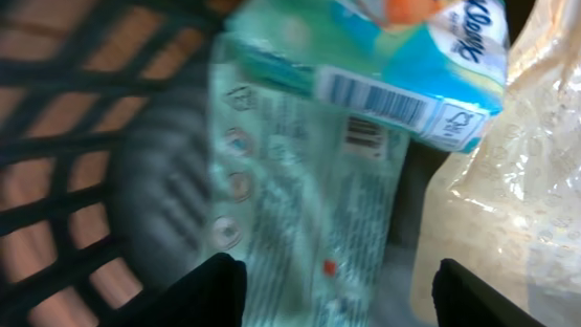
Taken left-right from the claw, the teal packet located at (306, 166) is located 10mm left.
In the pointing direction, the distance still to close between the jaws and the teal packet located at (306, 166) is 41mm.
